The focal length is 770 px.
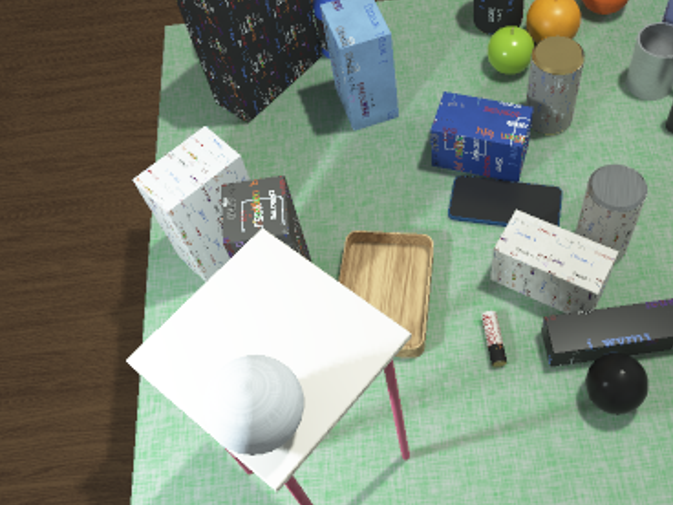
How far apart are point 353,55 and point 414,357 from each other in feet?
1.252

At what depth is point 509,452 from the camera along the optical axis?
32.41 inches

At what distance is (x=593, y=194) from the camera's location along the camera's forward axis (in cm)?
83.8

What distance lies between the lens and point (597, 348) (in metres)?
0.833

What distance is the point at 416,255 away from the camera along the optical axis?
37.99 inches

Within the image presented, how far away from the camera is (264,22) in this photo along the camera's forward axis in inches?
40.56

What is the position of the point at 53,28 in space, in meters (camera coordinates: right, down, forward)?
(-0.790, -0.629, 2.276)

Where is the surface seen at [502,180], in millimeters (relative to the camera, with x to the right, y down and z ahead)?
(218, -95, 1001)

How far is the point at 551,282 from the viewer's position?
861mm

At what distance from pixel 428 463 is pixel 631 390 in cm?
23.1

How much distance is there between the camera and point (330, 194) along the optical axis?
1.034 meters

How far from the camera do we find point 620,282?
0.910m

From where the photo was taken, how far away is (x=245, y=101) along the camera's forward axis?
3.565 ft

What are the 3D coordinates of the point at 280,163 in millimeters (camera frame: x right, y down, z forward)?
(-75, -121, 1072)
